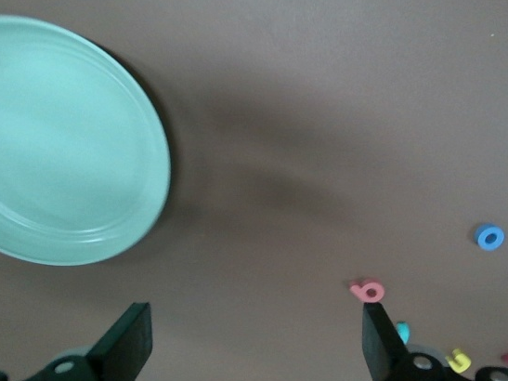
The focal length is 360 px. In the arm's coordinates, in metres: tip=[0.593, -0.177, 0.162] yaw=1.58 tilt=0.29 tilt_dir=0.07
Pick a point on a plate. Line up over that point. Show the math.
Plate: at (76, 160)
Spot straight below the gripper: (264, 175)
Offset right in the image ≈ -0.159 m
Offset up in the image ≈ 0.021 m
Image right, in the arm's axes = (cos(yaw), sin(yaw)) = (cos(1.58), sin(1.58)) = (-0.009, 1.000)
Image up, in the arm's axes = (-sin(yaw), cos(yaw)) = (-1.000, -0.009)
Move = offset right × image right + offset up × image up = -0.159 × (-0.009, 1.000) + 0.021 × (-1.000, -0.009) = (-0.020, -0.159) m
Goal = tip + move = (0.593, -0.177) + (-0.020, -0.159) = (0.573, -0.336) m
Distance to move = √((-0.020)² + (-0.159)²) = 0.160 m
Lined up before the move (within 0.02 m)? 0.160 ≥ 0.02, so no
